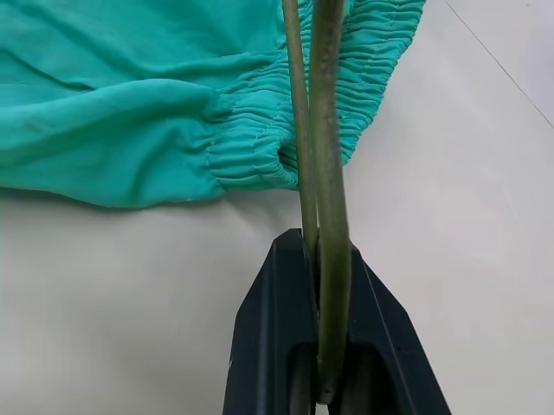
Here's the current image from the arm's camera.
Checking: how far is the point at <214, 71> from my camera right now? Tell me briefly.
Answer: Approximately 0.121 meters.
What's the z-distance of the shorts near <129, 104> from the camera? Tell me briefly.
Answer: Close to 0.094 meters.
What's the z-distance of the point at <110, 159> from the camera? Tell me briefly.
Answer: Roughly 0.093 meters.
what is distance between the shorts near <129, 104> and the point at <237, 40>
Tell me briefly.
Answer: It's about 0.058 meters.
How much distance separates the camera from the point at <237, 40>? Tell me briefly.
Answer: 0.131 meters, roughly.
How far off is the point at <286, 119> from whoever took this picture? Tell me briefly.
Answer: 0.104 meters from the camera.
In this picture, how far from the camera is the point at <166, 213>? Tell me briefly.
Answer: It's roughly 0.110 meters from the lens.
